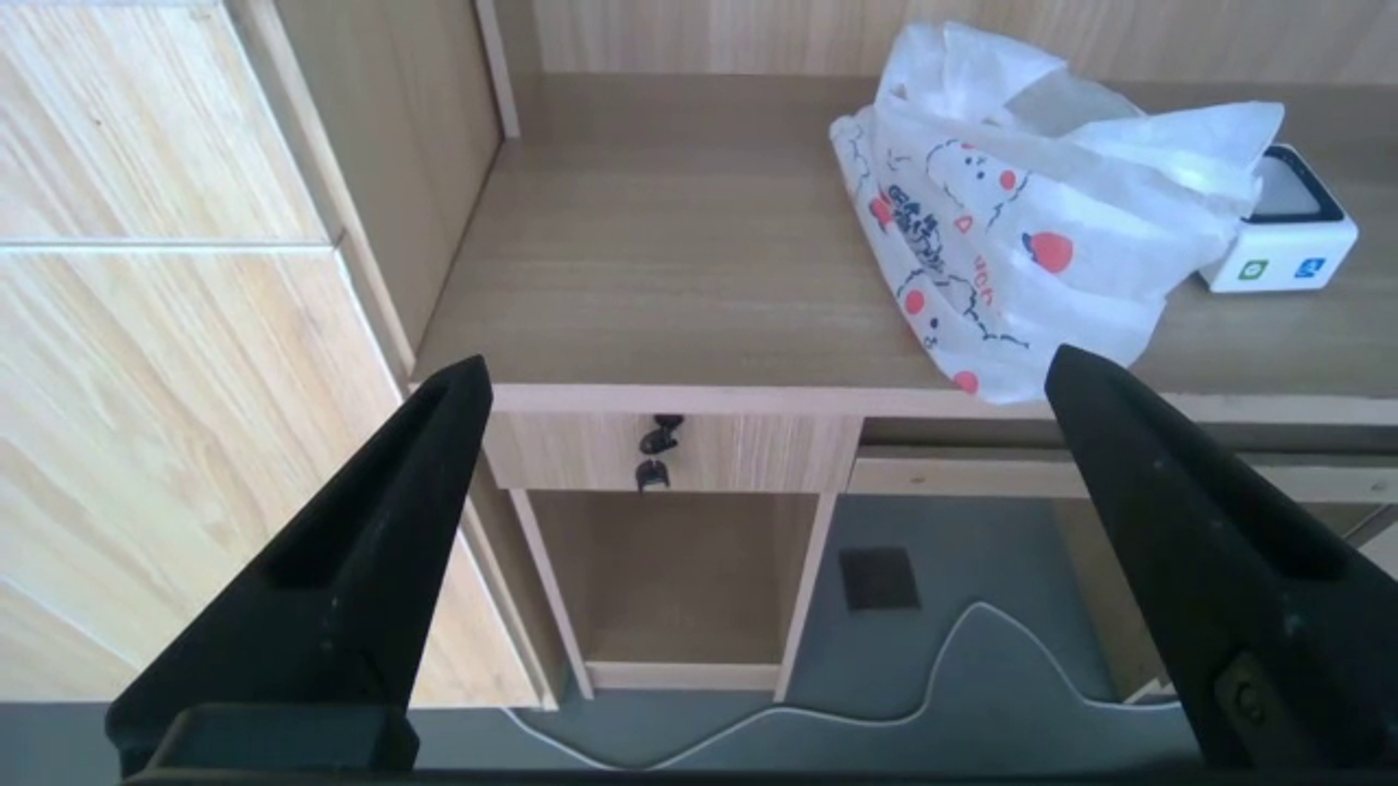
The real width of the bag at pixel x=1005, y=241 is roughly 9.5 in.
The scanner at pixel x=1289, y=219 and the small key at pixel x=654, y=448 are 19.1 in apart.
